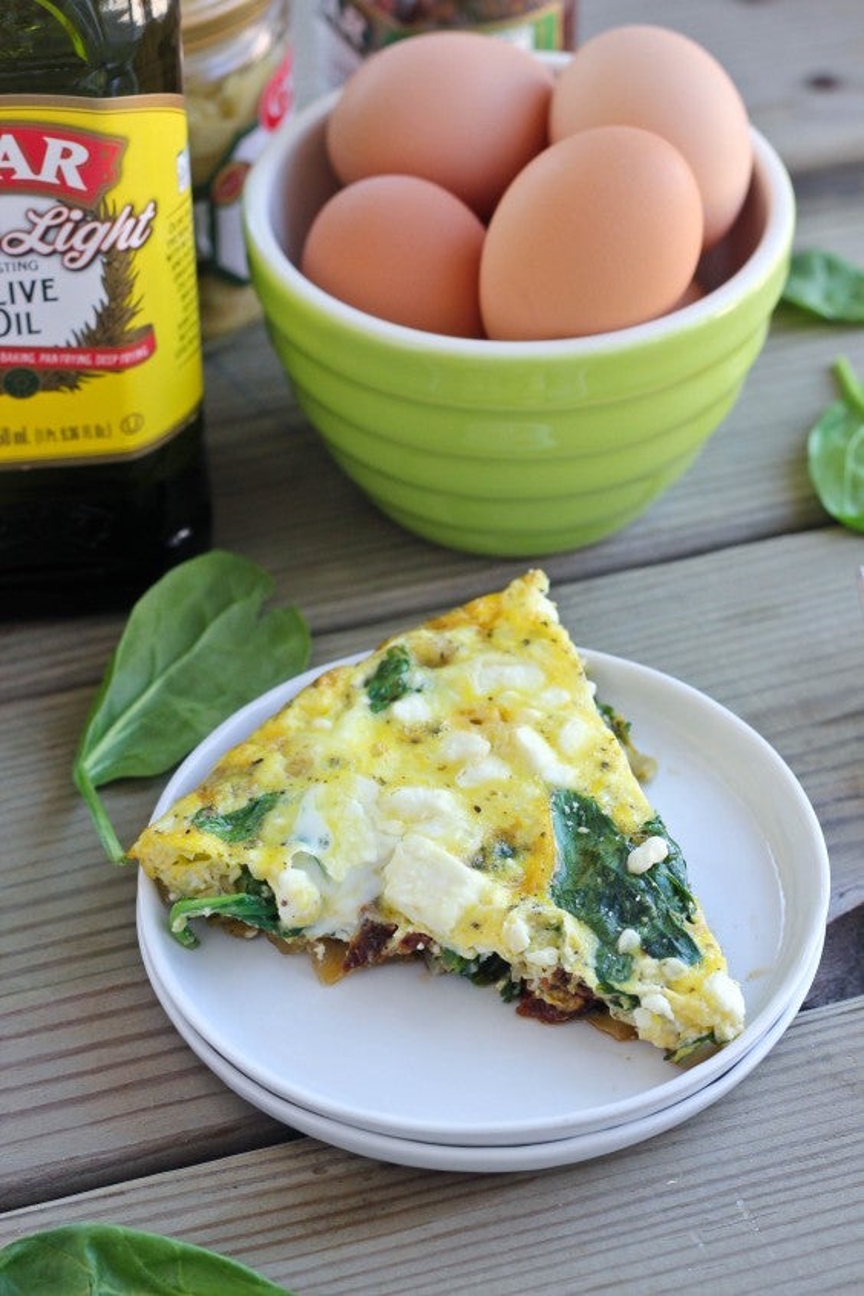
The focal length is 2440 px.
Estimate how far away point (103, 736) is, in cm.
59.5
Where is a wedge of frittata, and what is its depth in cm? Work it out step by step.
Location: (455, 834)
Edges: (225, 756), (703, 916)
Size in pixels = √((703 − 225)² + (916 − 756)²) = 504 px
True size ≈ 11.1 cm
Depth = focal length × true size ÷ size in pixels = 2440 × 11.1 ÷ 504 = 53.7 cm
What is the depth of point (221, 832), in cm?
53.7
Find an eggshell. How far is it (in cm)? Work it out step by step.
Location: (443, 114)
Edges: (328, 126), (549, 103)
Size in pixels = √((549 − 328)² + (126 − 103)²) = 222 px
True size ≈ 5.7 cm
Depth = focal length × true size ÷ size in pixels = 2440 × 5.7 ÷ 222 = 62.6 cm
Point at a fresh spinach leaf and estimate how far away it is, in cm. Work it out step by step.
Location: (183, 673)
Edges: (85, 798), (265, 575)
Size in pixels = √((265 − 85)² + (798 − 575)²) = 287 px
True size ≈ 7.2 cm
Depth = focal length × true size ÷ size in pixels = 2440 × 7.2 ÷ 287 = 61.2 cm
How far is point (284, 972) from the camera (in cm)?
53.7
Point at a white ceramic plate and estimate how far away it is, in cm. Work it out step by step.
Location: (463, 1027)
Edges: (230, 1063), (824, 849)
Size in pixels = √((824 − 230)² + (1063 − 849)²) = 631 px
True size ≈ 13.7 cm
Depth = focal length × true size ÷ size in pixels = 2440 × 13.7 ÷ 631 = 53.0 cm
